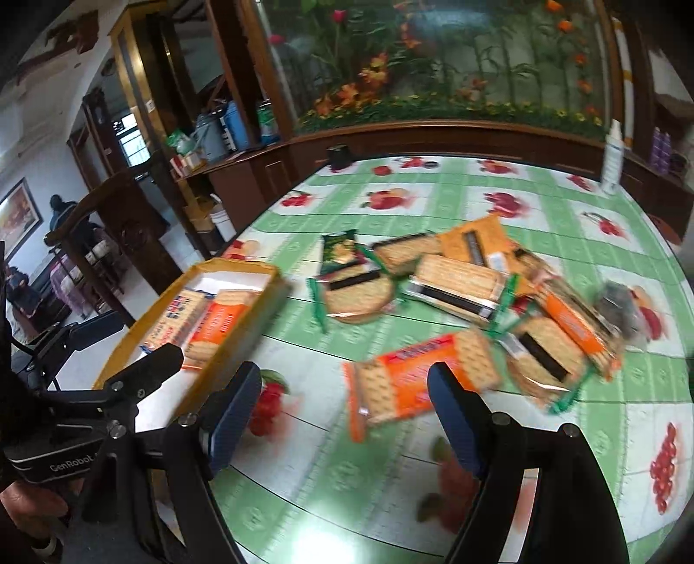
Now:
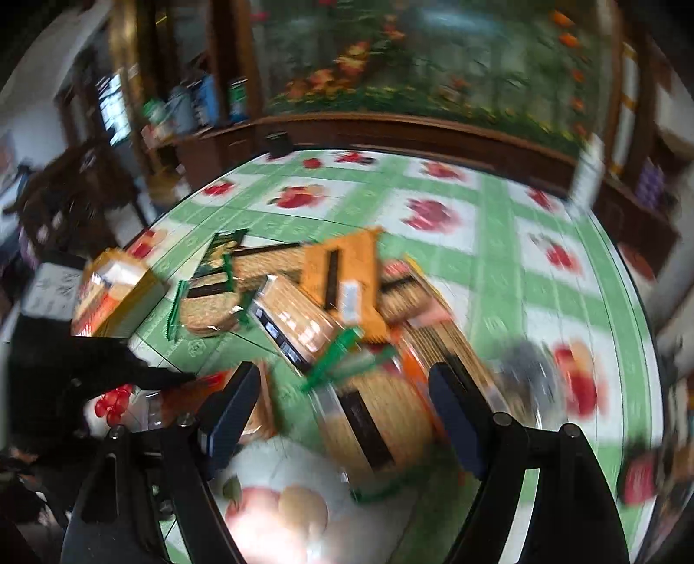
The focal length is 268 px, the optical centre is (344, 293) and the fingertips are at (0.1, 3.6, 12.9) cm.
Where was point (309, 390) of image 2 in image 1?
[495, 340]
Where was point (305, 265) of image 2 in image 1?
[443, 249]
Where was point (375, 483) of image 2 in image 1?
[566, 392]
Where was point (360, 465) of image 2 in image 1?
[551, 383]
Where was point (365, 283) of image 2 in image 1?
[506, 253]
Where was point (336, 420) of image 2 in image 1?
[523, 356]
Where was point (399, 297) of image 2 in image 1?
[522, 264]
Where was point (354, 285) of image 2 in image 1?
[499, 255]
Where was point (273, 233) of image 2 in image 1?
[383, 230]
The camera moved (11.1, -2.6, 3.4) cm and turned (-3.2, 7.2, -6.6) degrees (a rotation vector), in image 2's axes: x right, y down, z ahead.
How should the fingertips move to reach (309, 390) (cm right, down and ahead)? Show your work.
Same point in image 1: (495, 340)
Lens distortion: too large to triangulate
Estimated depth ≈ 17.1 cm
Right of the camera ≈ -2.4 cm
Down from the camera ≈ 6.5 cm
From the fingertips = (right, down, depth) - fingertips = (-2.4, 6.5, 17.1) - (0.1, 3.6, 12.9) = (-2.5, 2.9, 4.2) cm
If I closed now, would that point be between the fingertips? no
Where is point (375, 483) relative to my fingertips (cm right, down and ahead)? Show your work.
Same point in image 1: (566, 392)
Lens distortion: too large to triangulate
Estimated depth ≈ 12.6 cm
Right of the camera ≈ 1.8 cm
Down from the camera ≈ 11.1 cm
From the fingertips = (right, down, depth) - fingertips = (1.8, 11.1, 12.6) - (0.1, 3.6, 12.9) = (1.7, 7.5, -0.3) cm
If I closed now, would that point be between the fingertips? no
